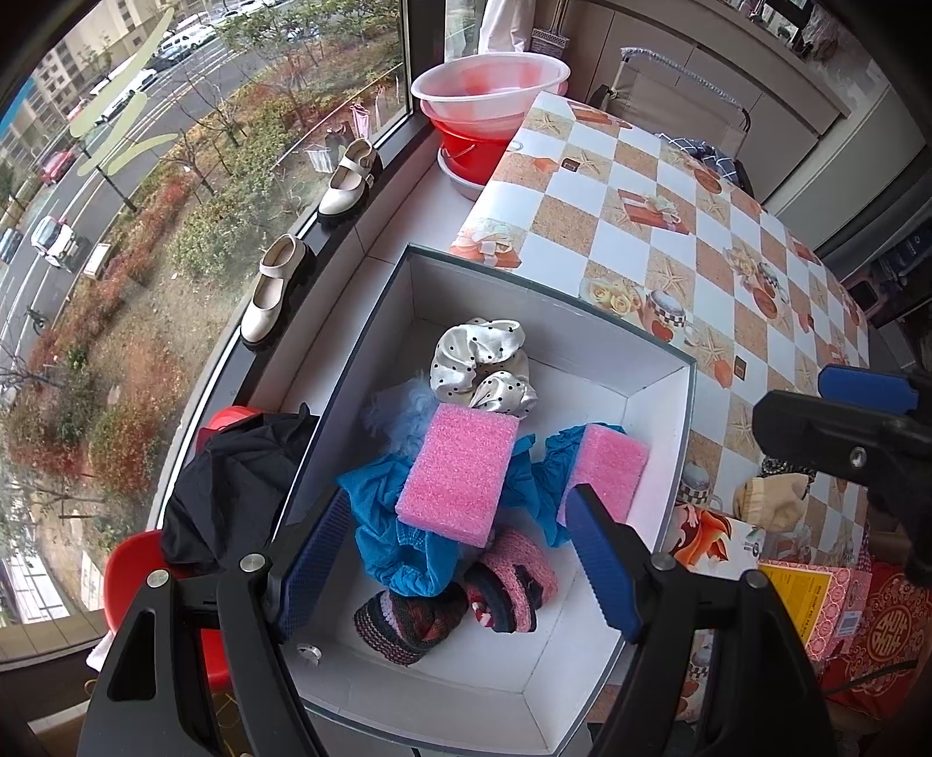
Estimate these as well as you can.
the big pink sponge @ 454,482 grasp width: 0.045 m
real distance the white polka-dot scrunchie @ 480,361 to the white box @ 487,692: 0.263 m
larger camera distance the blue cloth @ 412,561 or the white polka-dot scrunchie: the white polka-dot scrunchie
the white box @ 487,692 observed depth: 0.216 m
